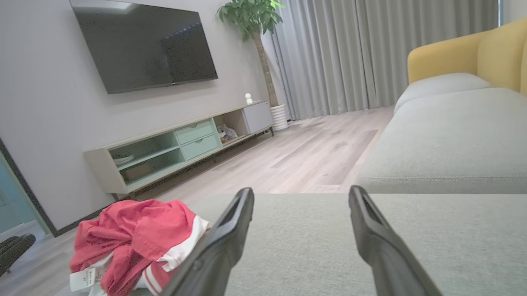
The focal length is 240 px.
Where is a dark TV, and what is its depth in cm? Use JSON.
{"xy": [145, 39], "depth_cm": 206.2}
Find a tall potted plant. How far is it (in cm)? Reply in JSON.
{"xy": [250, 12], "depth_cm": 289.1}
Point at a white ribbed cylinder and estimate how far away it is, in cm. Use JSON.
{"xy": [279, 117], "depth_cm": 340.3}
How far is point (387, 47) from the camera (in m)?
3.095
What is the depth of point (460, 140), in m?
0.594
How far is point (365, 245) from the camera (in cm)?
8.7
